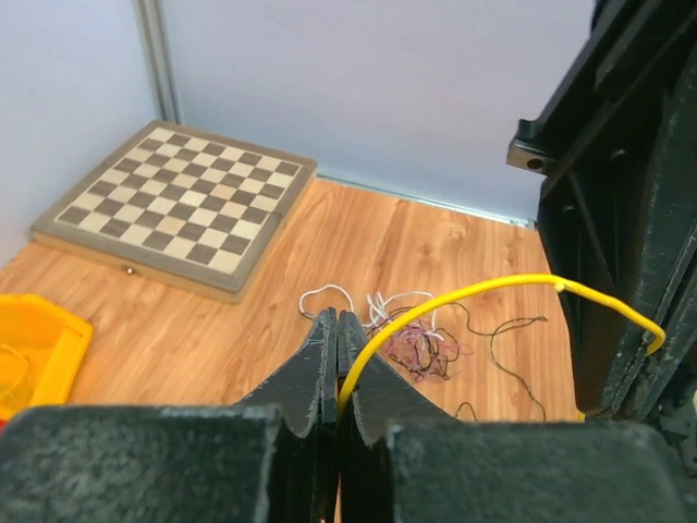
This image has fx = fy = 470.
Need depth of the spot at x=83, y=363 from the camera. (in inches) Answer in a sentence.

I'd say 19.4 in.

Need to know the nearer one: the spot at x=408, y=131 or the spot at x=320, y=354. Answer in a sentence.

It looks like the spot at x=320, y=354 is nearer.

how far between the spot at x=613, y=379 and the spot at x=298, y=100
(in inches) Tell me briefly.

~27.6 in

